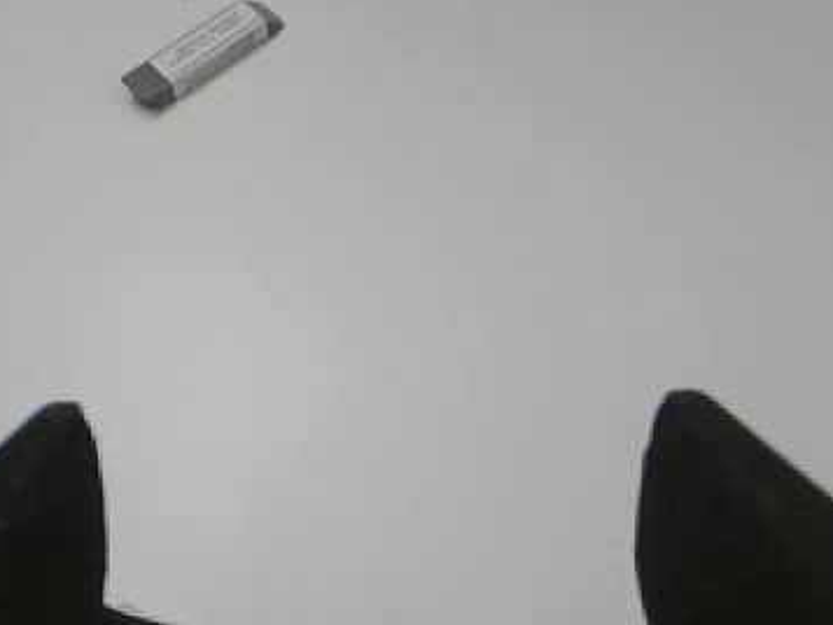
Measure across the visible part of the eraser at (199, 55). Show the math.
Physical size ≈ 6.2 cm
Edges: (133, 100), (269, 9)
Size in pixels = √((269 − 133)² + (100 − 9)²) = 164 px
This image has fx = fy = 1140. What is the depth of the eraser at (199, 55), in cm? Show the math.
Distance from the camera = focal length × physical size / size in pixels = 1140 × 6.2 / 164 = 43.1 cm
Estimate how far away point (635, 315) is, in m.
0.370
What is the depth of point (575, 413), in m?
0.353
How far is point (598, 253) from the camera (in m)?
0.382
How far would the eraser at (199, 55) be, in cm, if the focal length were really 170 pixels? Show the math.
Distance from the camera = focal length × physical size / size in pixels = 170 × 6.2 / 164 = 6.4 cm
